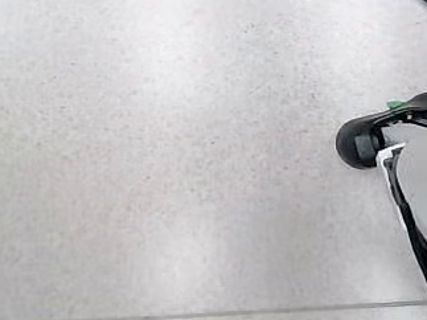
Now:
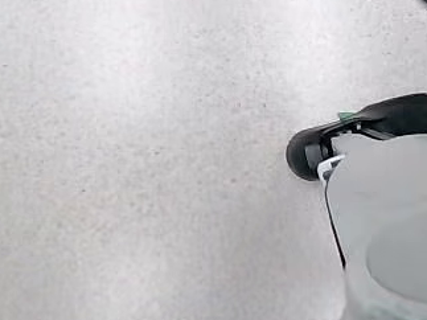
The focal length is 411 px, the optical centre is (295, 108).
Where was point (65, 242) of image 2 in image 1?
[134, 225]
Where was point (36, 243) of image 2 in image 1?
[109, 226]
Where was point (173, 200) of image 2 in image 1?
[230, 186]
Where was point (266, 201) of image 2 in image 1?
[316, 187]
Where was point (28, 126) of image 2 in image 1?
[96, 119]
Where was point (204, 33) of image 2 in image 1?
[252, 27]
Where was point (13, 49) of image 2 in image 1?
[80, 49]
